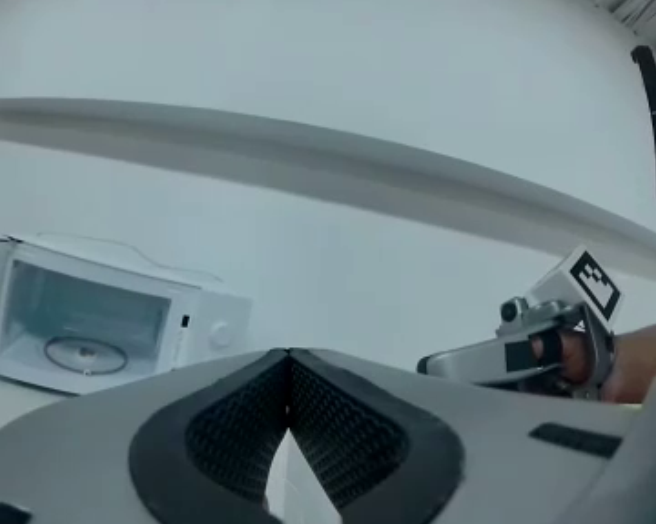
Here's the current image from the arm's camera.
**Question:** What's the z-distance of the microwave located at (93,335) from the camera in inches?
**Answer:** Looking through the camera, the microwave located at (93,335) is about 21.3 in away.

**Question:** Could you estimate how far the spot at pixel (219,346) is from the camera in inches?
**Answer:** The spot at pixel (219,346) lies at roughly 18.3 in from the camera.

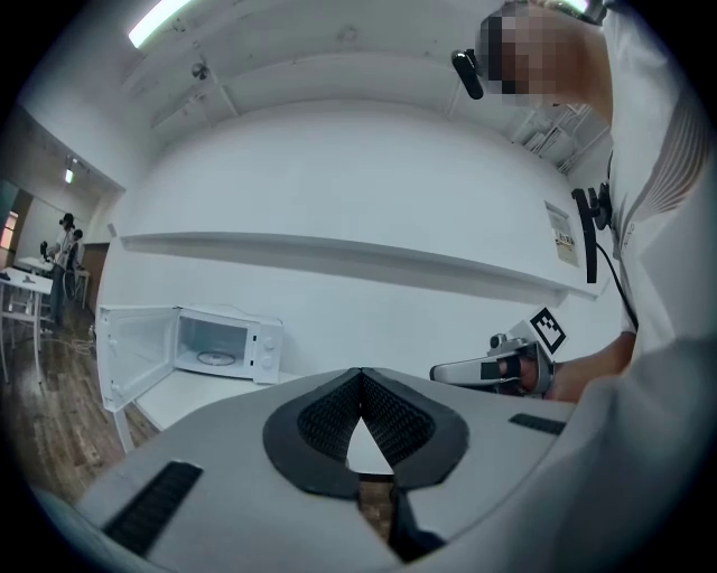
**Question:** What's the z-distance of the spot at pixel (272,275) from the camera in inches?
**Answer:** Looking through the camera, the spot at pixel (272,275) is about 39.3 in away.

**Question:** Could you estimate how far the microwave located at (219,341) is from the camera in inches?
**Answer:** The microwave located at (219,341) lies at roughly 28.1 in from the camera.

